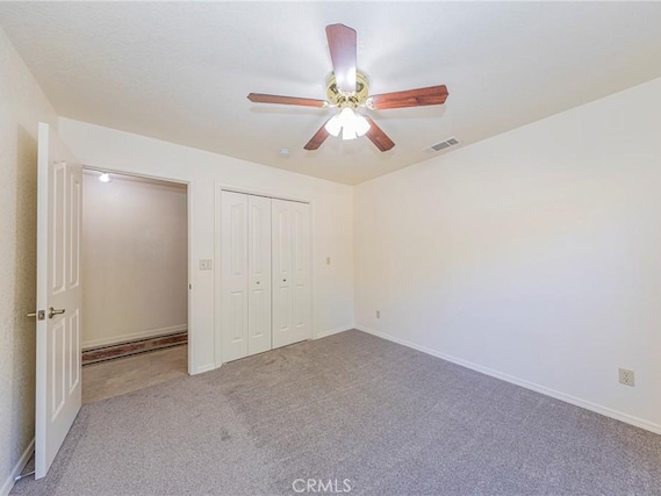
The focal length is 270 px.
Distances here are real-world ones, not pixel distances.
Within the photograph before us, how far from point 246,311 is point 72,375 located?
1533 millimetres

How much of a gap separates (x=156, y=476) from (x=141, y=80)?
95.5 inches

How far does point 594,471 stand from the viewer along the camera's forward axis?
1462mm

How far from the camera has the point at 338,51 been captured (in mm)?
1147

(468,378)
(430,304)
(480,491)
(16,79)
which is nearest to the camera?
(480,491)

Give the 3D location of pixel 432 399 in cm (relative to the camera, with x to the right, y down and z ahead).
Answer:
(89, 130, 225)

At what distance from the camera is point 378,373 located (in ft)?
8.96

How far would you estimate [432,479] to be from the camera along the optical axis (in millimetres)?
1475

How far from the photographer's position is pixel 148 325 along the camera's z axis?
4.19 metres

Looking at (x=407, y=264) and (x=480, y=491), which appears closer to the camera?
(x=480, y=491)

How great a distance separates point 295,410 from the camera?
2.16m

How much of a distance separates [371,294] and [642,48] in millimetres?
3418

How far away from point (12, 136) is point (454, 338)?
3813 mm

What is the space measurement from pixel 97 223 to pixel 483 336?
5.05 metres

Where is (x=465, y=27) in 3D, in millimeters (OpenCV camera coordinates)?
(697, -1132, 1333)

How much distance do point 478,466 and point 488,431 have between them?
1.20ft

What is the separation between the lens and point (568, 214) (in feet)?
6.91

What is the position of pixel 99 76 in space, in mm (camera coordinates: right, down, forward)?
(-1474, -1105, 1809)

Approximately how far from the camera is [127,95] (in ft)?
6.59

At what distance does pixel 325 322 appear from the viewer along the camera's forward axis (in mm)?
4004

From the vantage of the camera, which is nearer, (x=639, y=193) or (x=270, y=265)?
(x=639, y=193)

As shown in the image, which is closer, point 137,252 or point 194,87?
point 194,87

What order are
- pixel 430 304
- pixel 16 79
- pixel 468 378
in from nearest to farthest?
1. pixel 16 79
2. pixel 468 378
3. pixel 430 304
